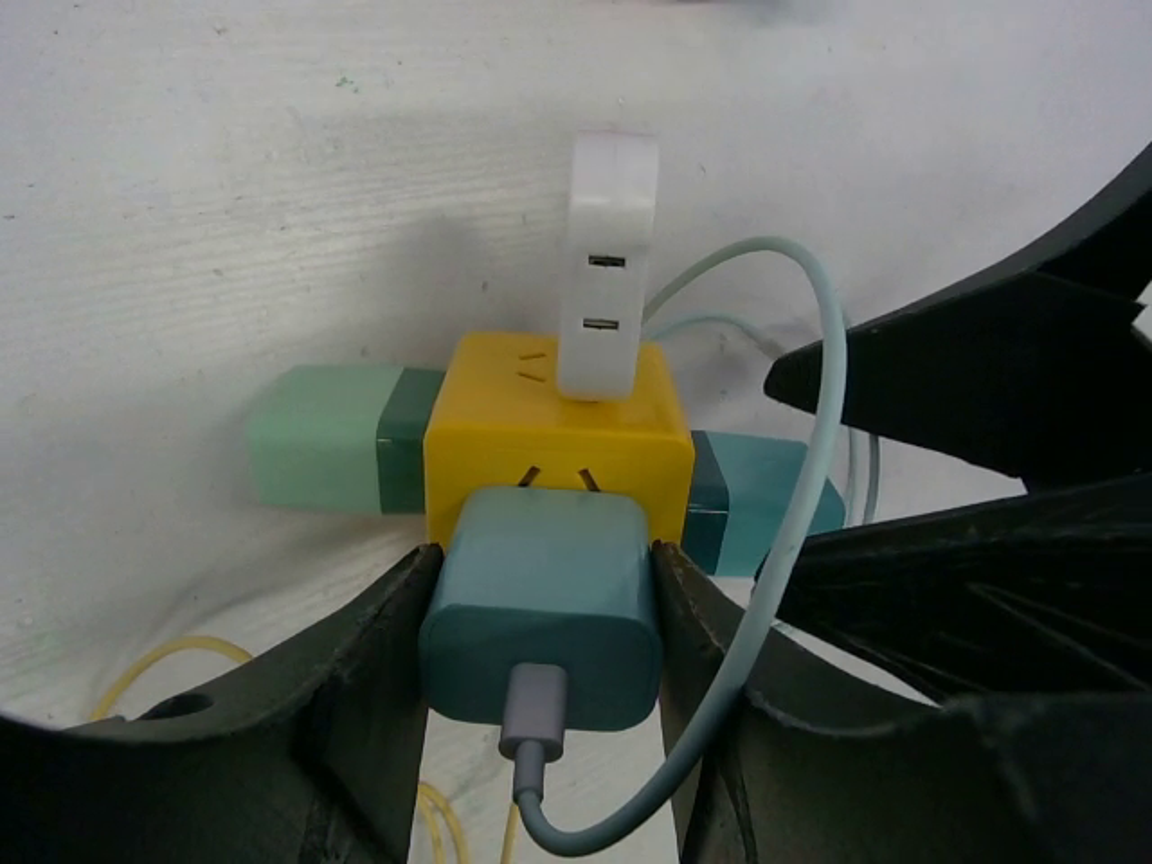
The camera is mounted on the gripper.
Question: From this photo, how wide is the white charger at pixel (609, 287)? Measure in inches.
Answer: 0.6 in.

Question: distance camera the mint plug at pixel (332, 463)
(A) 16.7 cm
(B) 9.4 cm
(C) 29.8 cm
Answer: (A) 16.7 cm

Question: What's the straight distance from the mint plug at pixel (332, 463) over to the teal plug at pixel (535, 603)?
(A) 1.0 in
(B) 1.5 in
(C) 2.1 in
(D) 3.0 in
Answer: (D) 3.0 in

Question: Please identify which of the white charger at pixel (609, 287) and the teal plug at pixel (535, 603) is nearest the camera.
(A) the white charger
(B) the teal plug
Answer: (B) the teal plug

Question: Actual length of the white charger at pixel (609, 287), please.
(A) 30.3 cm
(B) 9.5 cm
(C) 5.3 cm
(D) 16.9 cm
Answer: (C) 5.3 cm

